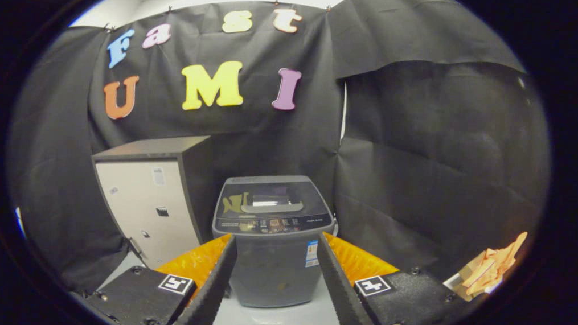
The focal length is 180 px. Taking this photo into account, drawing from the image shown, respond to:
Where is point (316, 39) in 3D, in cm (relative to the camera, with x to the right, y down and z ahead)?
(19.8, -94.8, 94.7)

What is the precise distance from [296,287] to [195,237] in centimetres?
45.3

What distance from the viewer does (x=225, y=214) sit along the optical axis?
1.819 feet

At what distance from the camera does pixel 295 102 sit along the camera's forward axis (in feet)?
3.524

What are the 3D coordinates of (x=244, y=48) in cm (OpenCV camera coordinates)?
(-25.8, -79.5, 87.0)

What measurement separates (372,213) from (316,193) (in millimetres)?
421

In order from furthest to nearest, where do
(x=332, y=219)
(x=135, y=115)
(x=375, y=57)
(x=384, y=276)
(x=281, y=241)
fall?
1. (x=135, y=115)
2. (x=375, y=57)
3. (x=332, y=219)
4. (x=281, y=241)
5. (x=384, y=276)

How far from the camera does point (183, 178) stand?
431mm

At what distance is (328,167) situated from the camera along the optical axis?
1123mm

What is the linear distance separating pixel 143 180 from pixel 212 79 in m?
0.771

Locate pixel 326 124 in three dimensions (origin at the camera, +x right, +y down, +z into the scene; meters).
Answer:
(0.227, -0.263, 1.069)

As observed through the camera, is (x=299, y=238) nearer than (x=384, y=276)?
No

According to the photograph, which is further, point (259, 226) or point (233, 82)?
point (233, 82)

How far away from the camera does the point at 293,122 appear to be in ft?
3.618

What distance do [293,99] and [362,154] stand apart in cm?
55.2

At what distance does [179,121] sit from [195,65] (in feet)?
1.325

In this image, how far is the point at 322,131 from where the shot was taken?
1.086 metres

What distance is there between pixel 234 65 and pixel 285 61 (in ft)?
1.014

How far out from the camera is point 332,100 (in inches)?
40.26

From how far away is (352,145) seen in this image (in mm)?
1003

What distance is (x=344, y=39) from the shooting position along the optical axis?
813 mm

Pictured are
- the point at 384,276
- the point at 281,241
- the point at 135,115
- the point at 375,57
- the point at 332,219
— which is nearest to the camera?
the point at 384,276

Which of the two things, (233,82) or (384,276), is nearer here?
(384,276)
